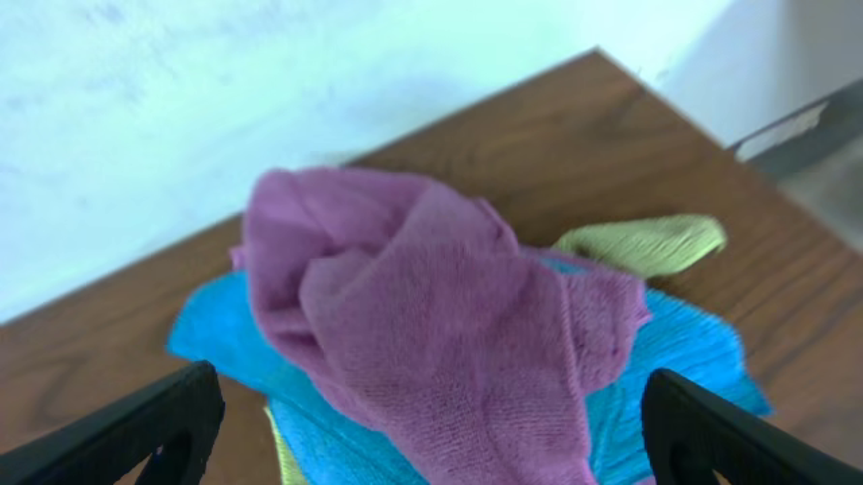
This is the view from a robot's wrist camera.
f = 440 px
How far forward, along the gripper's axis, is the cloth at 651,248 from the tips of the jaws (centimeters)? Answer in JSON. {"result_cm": 16.6}
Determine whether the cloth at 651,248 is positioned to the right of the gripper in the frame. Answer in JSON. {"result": true}
